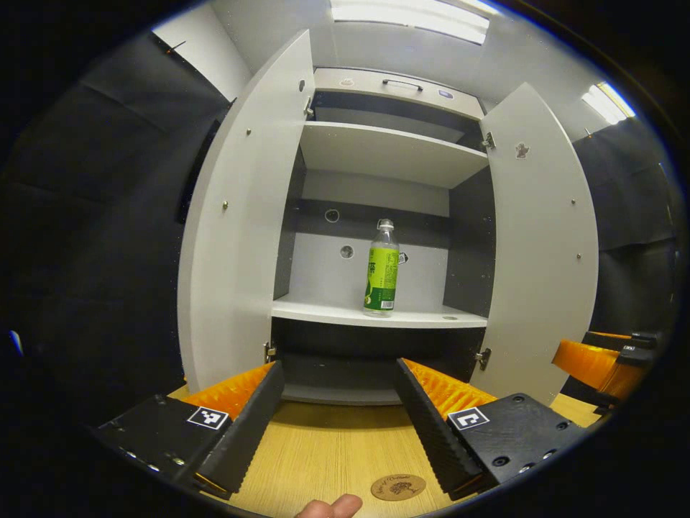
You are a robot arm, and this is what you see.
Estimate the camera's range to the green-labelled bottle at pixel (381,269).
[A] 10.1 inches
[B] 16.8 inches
B
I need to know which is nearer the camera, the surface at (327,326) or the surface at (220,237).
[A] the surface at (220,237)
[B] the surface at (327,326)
A
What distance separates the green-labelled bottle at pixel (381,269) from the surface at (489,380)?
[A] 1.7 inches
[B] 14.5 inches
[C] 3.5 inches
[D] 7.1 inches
B
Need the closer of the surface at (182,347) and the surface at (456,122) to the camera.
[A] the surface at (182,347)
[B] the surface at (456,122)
A
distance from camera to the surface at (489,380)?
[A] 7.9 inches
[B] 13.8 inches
B
